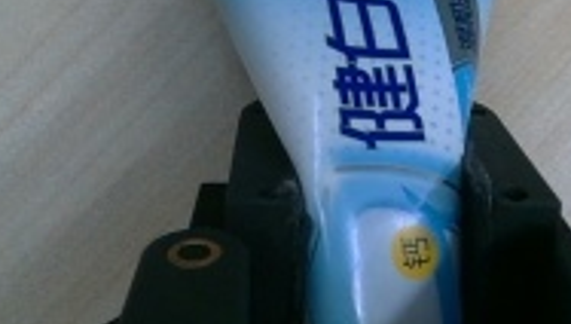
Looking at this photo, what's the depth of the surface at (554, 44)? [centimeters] That's 12 centimeters.
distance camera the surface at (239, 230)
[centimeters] 8 centimeters or so.
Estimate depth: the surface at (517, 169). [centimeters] That's 8 centimeters.
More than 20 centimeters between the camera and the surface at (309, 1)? No
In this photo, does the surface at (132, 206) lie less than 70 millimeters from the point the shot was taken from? No
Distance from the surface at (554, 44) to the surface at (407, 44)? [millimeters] Somewhere around 52 millimeters.
